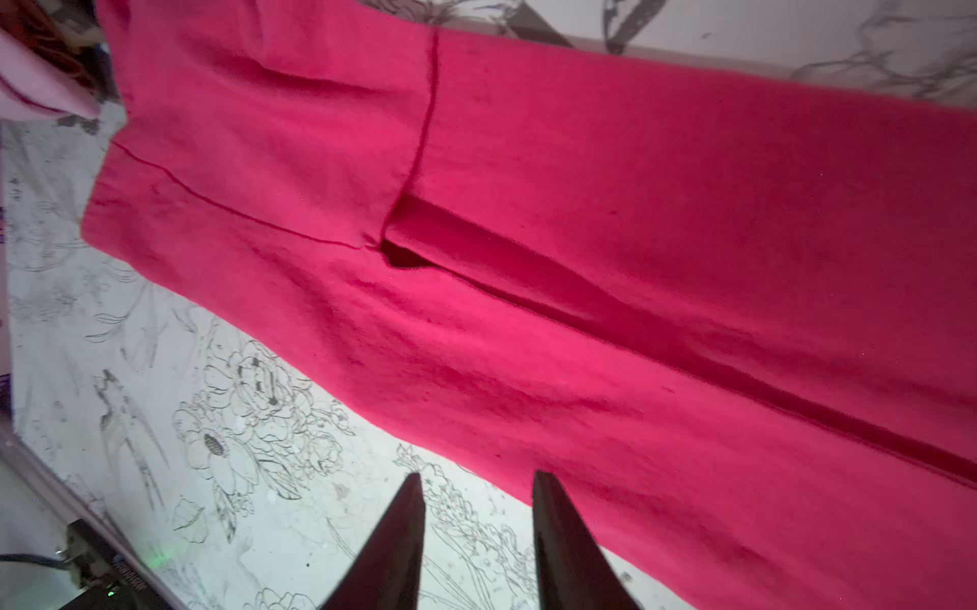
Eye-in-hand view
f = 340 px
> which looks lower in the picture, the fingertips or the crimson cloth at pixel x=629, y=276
In the picture, the fingertips appear lower than the crimson cloth at pixel x=629, y=276.
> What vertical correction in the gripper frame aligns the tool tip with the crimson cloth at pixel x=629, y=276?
You'd move 32 millimetres up.
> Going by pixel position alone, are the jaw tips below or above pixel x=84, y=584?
In the picture, the jaw tips are above pixel x=84, y=584.
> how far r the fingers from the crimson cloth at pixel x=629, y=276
99 millimetres from the fingertips.
